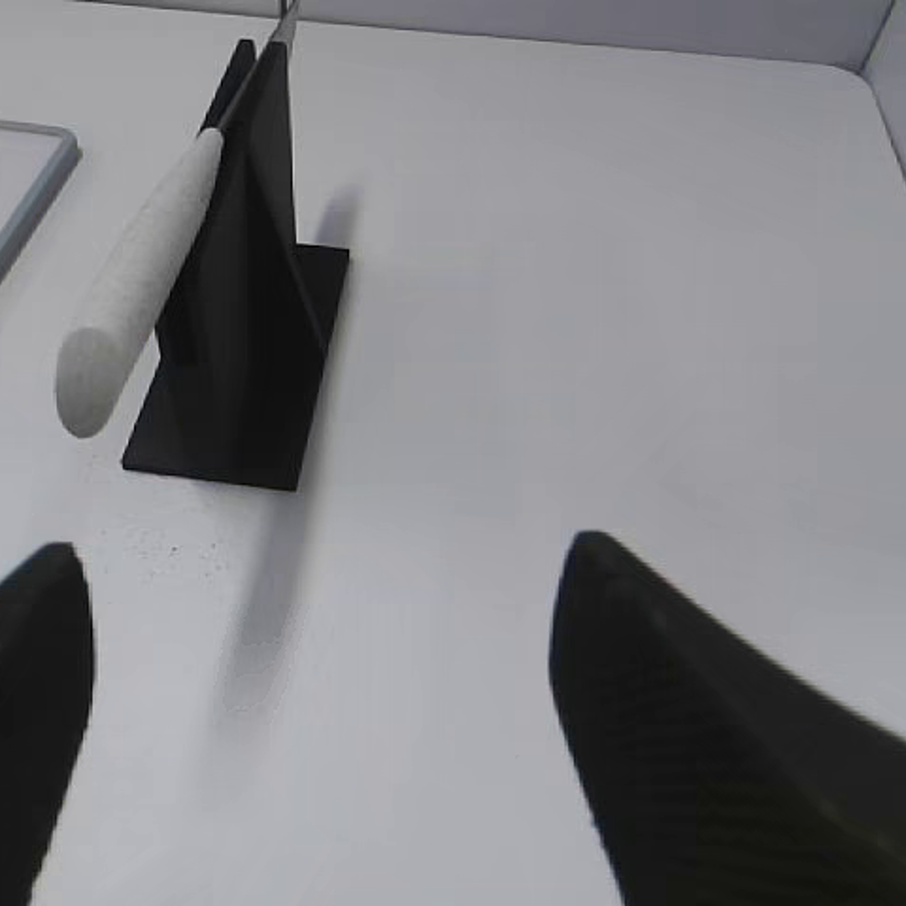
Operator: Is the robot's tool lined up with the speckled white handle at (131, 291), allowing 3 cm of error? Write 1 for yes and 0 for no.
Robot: 0
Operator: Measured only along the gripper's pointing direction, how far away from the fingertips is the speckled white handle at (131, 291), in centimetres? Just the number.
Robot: 16.1
